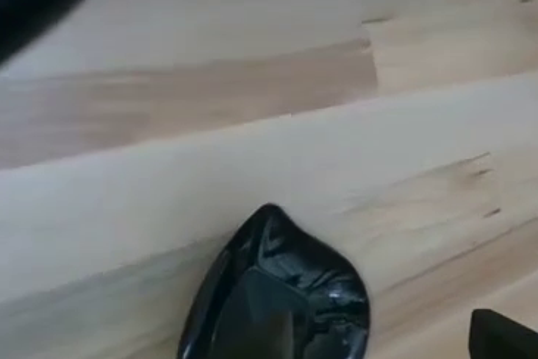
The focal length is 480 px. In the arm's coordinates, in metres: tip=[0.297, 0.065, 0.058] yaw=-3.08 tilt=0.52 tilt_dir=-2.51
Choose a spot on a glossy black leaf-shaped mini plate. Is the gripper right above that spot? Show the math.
Glossy black leaf-shaped mini plate: at (277, 271)
Going straight down, the gripper lands at: (262, 282)
Error right in the image ≈ 0.006 m
Error up in the image ≈ 0.005 m
Image right, in the arm's axes = (cos(yaw), sin(yaw)) = (cos(-3.08), sin(-3.08)) = (-0.998, -0.062)
Image up, in the arm's axes = (-sin(yaw), cos(yaw)) = (0.062, -0.998)
Move = error right · image right + error up · image up = 0.006 · (-0.998, -0.062) + 0.005 · (0.062, -0.998) = (-0.006, -0.005) m
New position = tip + move = (0.297, 0.065) + (-0.006, -0.005) = (0.291, 0.060) m
Distance to move = √((-0.006)² + (-0.005)²) = 0.008 m
Lined up (within 0.02 m)? 0.008 < 0.02, so yes
